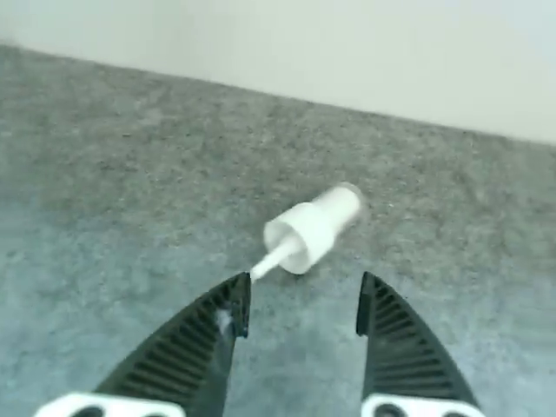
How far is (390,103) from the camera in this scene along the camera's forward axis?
209 mm

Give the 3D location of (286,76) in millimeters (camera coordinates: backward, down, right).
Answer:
(-206, -70, -1)

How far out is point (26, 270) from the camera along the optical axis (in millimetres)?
144

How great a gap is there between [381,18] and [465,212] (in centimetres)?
9.5

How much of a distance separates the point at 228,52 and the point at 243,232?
3.88 inches

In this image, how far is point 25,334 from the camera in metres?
0.131

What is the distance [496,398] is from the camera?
13.3 centimetres

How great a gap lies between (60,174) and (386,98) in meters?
0.161

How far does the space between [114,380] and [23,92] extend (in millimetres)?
179

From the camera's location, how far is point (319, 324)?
5.59 inches

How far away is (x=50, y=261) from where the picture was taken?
0.147 metres

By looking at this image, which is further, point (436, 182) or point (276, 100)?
point (276, 100)

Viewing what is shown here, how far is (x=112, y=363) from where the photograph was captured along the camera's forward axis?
128mm

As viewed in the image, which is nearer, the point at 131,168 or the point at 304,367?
the point at 304,367

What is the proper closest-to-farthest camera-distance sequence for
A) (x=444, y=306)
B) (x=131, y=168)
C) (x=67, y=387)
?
1. (x=67, y=387)
2. (x=444, y=306)
3. (x=131, y=168)

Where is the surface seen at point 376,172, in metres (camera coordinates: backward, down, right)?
(-0.186, -0.017, 0.042)

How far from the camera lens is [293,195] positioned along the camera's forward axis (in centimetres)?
17.4
